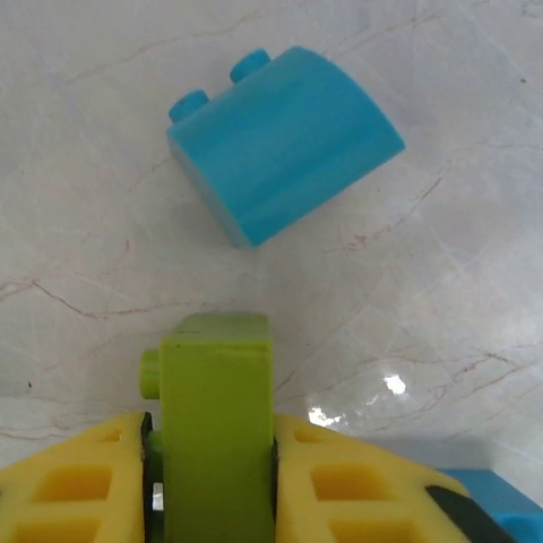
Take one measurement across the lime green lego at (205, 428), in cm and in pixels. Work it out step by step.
True size ≈ 1.8 cm
Edge pixels: (161, 429), (272, 427)
Size in the image = √((272 - 161)² + (429 - 427)²) = 111 px
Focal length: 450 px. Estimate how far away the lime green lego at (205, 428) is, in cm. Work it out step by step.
Depth = focal length × true size / size in the image = 450 × 1.8 / 111 = 7.3 cm
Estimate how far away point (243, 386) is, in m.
0.074
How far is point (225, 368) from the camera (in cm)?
7.4
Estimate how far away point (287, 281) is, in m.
0.106
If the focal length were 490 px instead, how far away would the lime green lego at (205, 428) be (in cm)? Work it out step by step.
Depth = focal length × true size / size in the image = 490 × 1.8 / 111 = 7.9 cm
